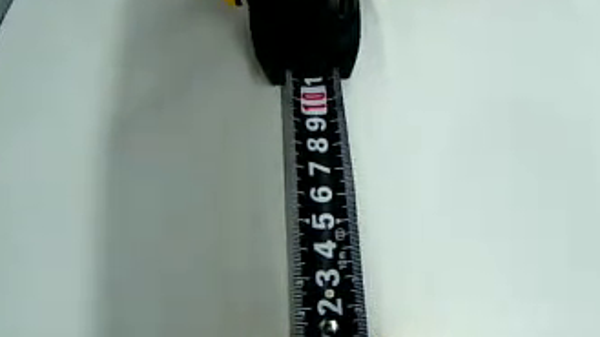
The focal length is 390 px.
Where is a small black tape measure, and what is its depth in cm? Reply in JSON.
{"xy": [331, 336], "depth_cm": 11.3}
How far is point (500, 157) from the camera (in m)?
0.148
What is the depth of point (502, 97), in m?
0.159
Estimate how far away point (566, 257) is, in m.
0.131
